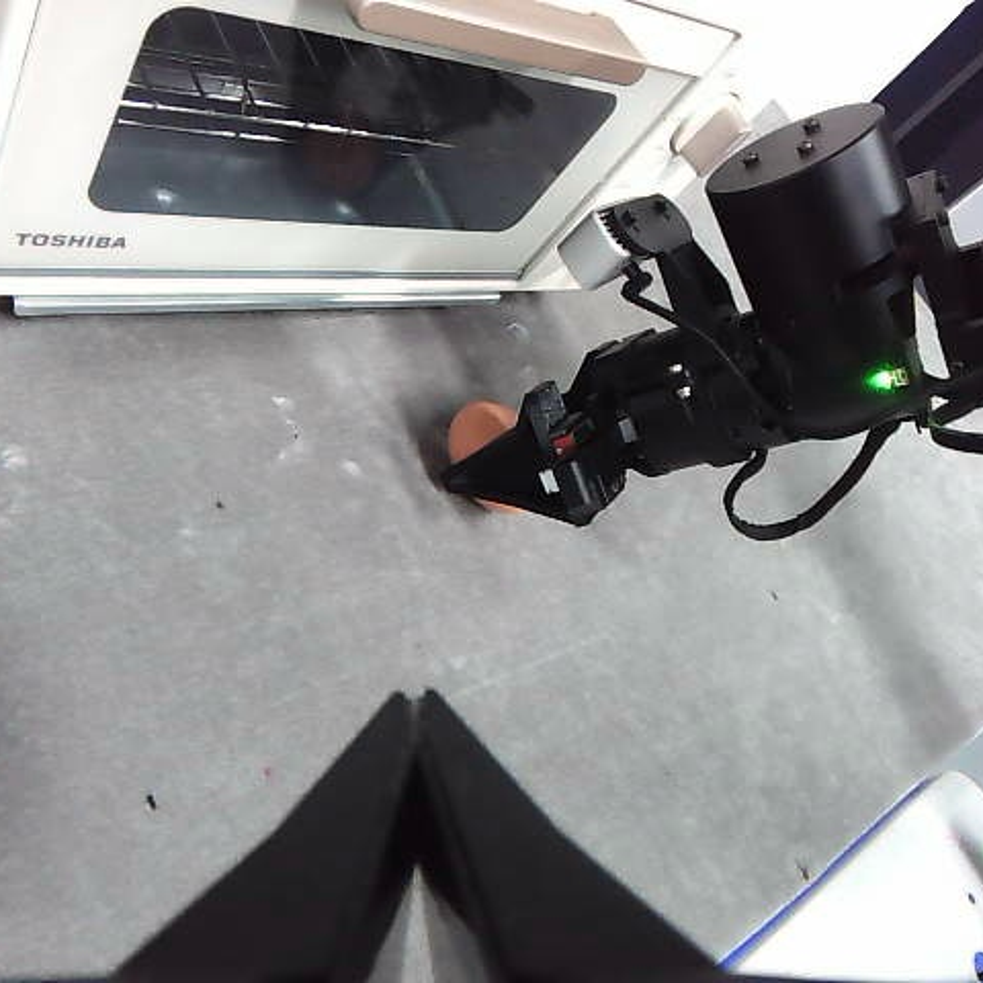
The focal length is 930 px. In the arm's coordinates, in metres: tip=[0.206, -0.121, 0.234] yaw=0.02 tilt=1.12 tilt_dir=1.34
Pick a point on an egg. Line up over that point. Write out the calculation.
Egg: pixel (478, 431)
Where the gripper would land: below the image
Offset right in the image ≈ 0.124 m
Offset up in the image ≈ 0.259 m
Image right, in the arm's axes = (cos(yaw), sin(yaw)) = (cos(0.02), sin(0.02)) = (1.000, 0.020)
Image up, in the arm's axes = (-sin(yaw), cos(yaw)) = (-0.020, 1.000)
Move = offset right * image right + offset up * image up = 0.124 * (1.000, 0.020) + 0.259 * (-0.020, 1.000) = (0.119, 0.261) m
Goal = tip + move = (0.206, -0.121) + (0.119, 0.261) = (0.325, 0.140) m
Length of the move = sqrt(0.119^2 + 0.261^2) = 0.287 m
Lined up before moving (within 0.02 m)? 0.287 >= 0.02, so no
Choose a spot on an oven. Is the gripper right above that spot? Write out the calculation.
Oven: pixel (15, 123)
Where the gripper would land: below the image
Offset right in the image ≈ -0.095 m
Offset up in the image ≈ 0.215 m
Image right, in the arm's axes = (cos(yaw), sin(yaw)) = (cos(0.02), sin(0.02)) = (1.000, 0.020)
Image up, in the arm's axes = (-sin(yaw), cos(yaw)) = (-0.020, 1.000)
Move = offset right * image right + offset up * image up = -0.095 * (1.000, 0.020) + 0.215 * (-0.020, 1.000) = (-0.099, 0.213) m
Goal = tip + move = (0.206, -0.121) + (-0.099, 0.213) = (0.107, 0.092) m
Length of the move = sqrt((-0.099)^2 + 0.213^2) = 0.235 m
Lined up (within 0.02 m)? 0.235 >= 0.02, so no
